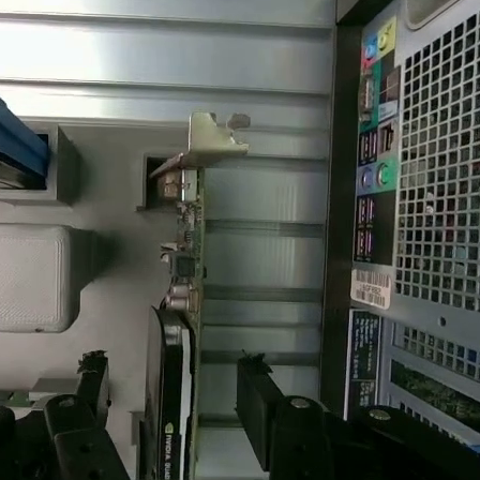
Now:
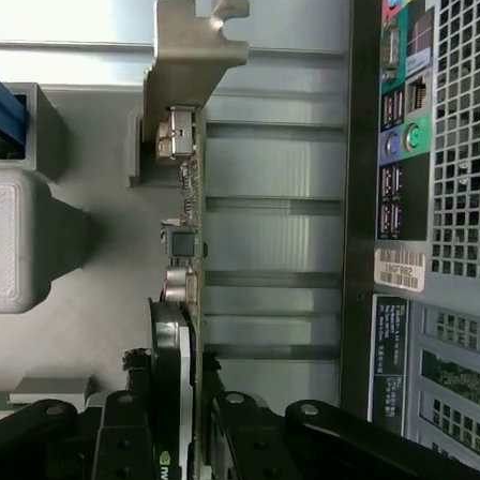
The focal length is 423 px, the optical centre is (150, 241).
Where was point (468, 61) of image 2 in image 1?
[425, 117]
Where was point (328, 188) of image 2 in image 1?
[312, 212]
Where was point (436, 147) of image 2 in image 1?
[401, 186]
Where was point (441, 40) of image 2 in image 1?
[406, 95]
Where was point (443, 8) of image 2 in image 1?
[407, 68]
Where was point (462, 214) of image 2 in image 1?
[419, 246]
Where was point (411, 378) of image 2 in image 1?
[382, 384]
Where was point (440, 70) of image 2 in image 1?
[405, 120]
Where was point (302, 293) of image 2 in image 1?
[288, 306]
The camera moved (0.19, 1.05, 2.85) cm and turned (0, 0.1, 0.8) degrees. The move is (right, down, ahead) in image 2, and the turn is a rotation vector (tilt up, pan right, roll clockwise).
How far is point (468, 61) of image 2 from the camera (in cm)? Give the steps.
In image 1: (425, 117)
Lens distortion: too large to triangulate
Depth ≈ 15.4 cm
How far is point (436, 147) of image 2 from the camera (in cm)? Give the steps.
In image 1: (401, 186)
Lens distortion: too large to triangulate
Depth ≈ 17.0 cm
